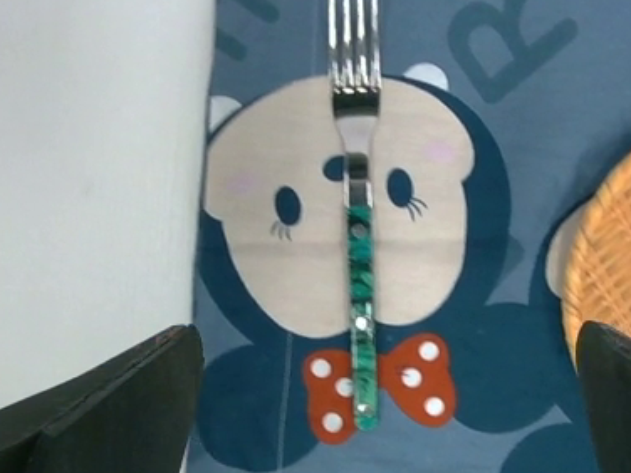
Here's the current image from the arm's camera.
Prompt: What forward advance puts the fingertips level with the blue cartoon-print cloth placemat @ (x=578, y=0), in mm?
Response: 215 mm.

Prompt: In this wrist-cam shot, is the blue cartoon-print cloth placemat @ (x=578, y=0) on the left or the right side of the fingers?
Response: Right.

